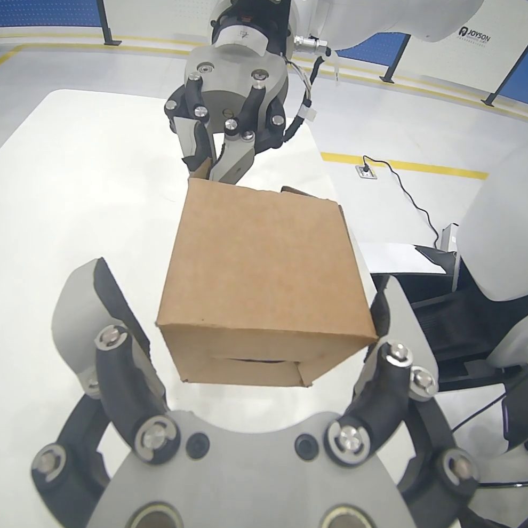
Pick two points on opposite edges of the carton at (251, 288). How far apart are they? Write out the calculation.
Physical size ≈ 7.4 cm
Endpoints: (166, 277), (368, 304)
Apparent size = √((368 − 166)² + (304 − 277)²) = 204 px
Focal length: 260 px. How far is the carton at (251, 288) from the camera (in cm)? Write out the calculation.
Depth = focal length × physical size / apparent size = 260 × 7.4 / 204 = 9.4 cm
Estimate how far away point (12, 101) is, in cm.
156.7
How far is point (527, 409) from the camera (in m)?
0.528
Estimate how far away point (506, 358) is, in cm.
54.6
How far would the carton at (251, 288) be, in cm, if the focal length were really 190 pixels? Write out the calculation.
Depth = focal length × physical size / apparent size = 190 × 7.4 / 204 = 6.9 cm
